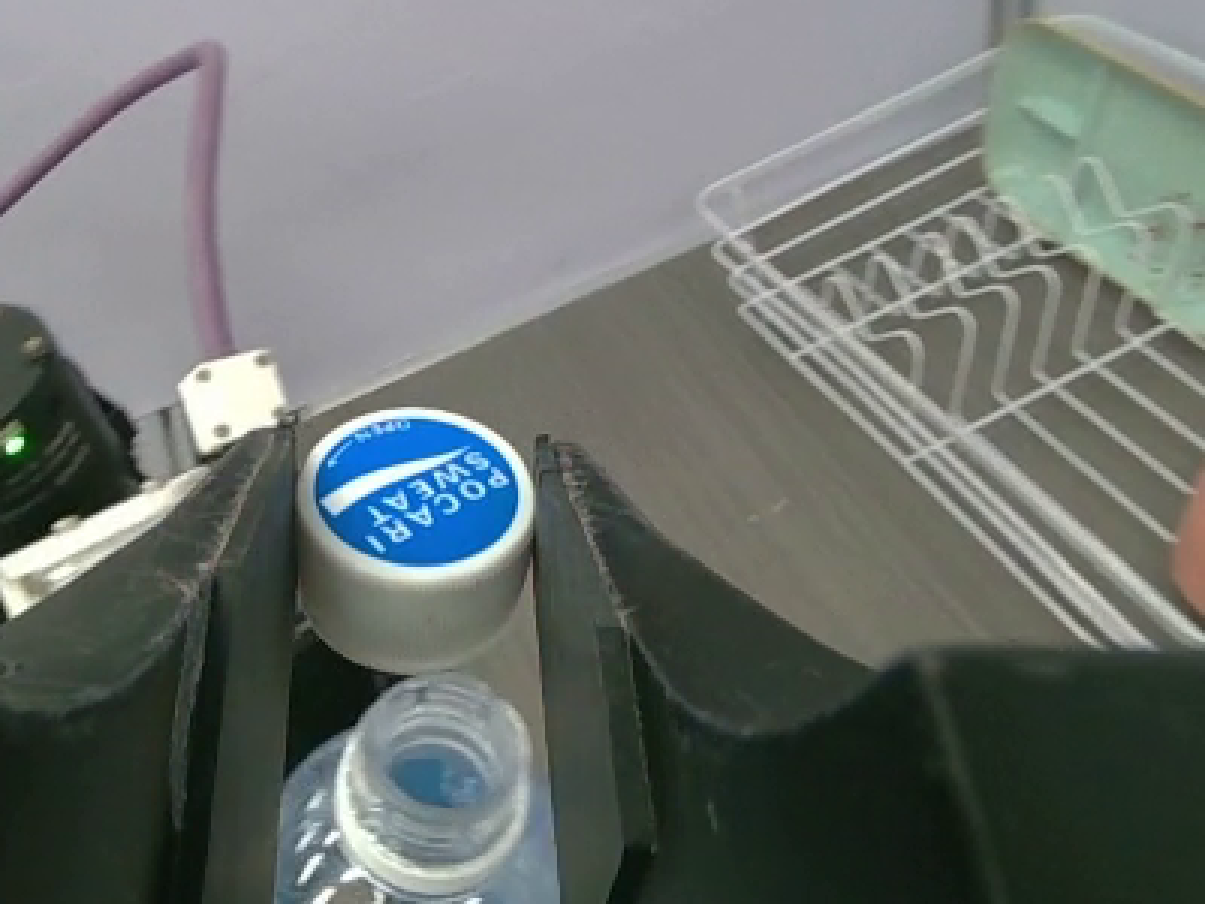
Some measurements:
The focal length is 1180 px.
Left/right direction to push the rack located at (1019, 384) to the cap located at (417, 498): left.
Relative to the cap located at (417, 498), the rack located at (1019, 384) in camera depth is farther.
